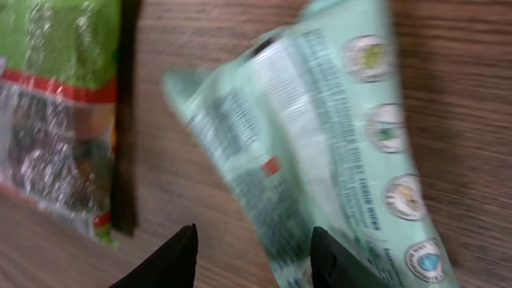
**Looking down the gripper's axis, how far ahead of the tips is the teal packet at x=285, y=165 in meters? Reply in plain English.**
Close to 0.017 metres.

**How far do the fingertips need to slide left or right to match up with the teal packet at x=285, y=165 in meters? Reply in plain English.**
0.012 metres right to line up with the teal packet at x=285, y=165.

